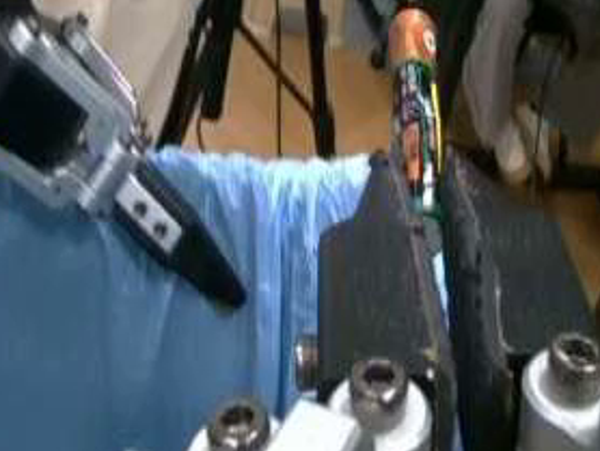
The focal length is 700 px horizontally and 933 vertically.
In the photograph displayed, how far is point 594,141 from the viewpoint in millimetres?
2188

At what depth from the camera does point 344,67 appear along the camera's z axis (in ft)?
8.339

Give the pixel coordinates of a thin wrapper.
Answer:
(411, 102)

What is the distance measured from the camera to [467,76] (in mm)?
2040

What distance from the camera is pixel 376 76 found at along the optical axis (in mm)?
2530

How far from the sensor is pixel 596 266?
2034 millimetres

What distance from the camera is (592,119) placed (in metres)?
2.147

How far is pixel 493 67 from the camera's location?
196.5 cm
